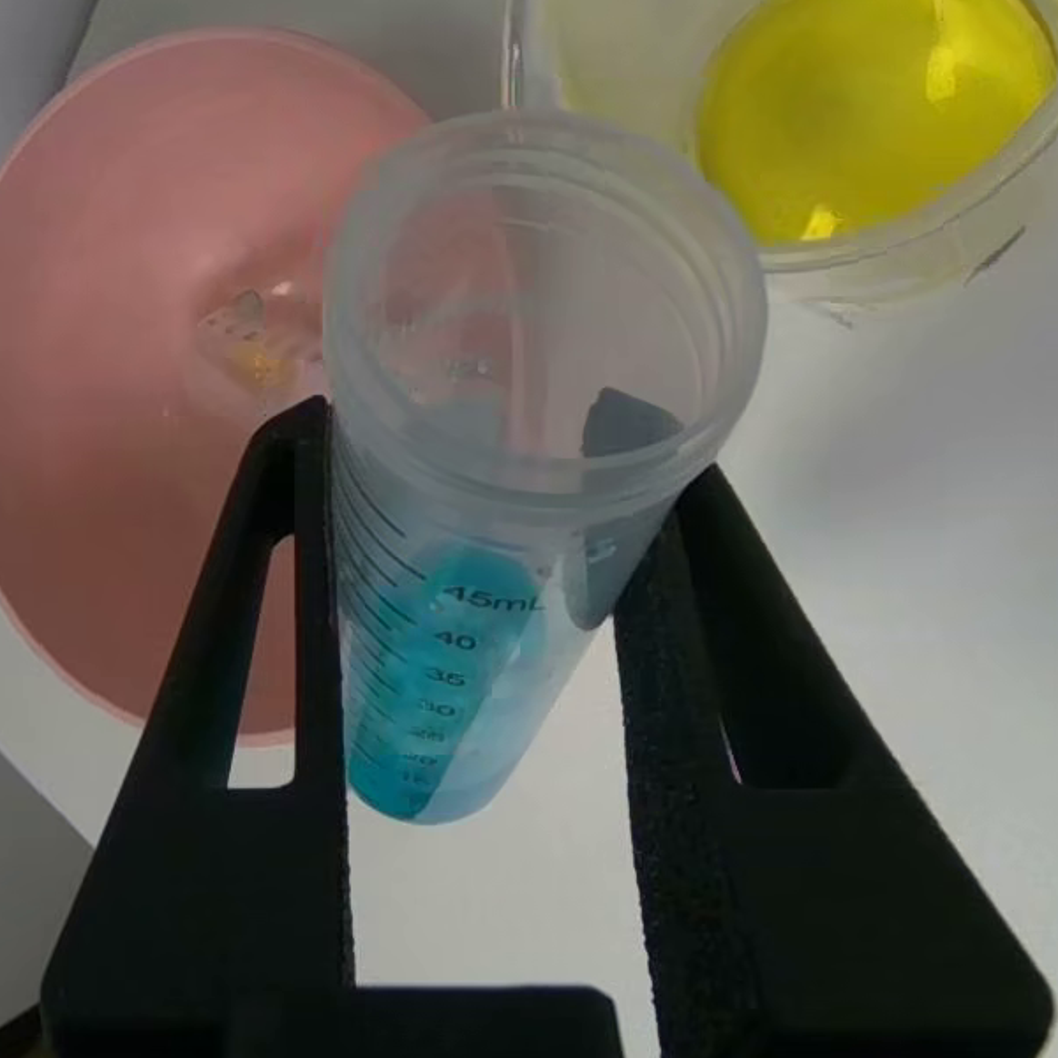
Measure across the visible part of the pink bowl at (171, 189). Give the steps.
Actual span ≈ 14.2 cm
Edges: (0, 596), (267, 30)
Apparent span = √((267 − 0)² + (596 − 30)²) = 626 px
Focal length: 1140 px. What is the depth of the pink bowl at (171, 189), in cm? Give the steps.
Depth = focal length × actual span ÷ apparent span = 1140 × 14.2 ÷ 626 = 25.9 cm
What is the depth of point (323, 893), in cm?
7.3
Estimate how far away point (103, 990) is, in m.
0.067
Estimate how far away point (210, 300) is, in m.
0.308
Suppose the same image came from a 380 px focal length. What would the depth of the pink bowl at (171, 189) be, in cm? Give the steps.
Depth = focal length × actual span ÷ apparent span = 380 × 14.2 ÷ 626 = 8.6 cm
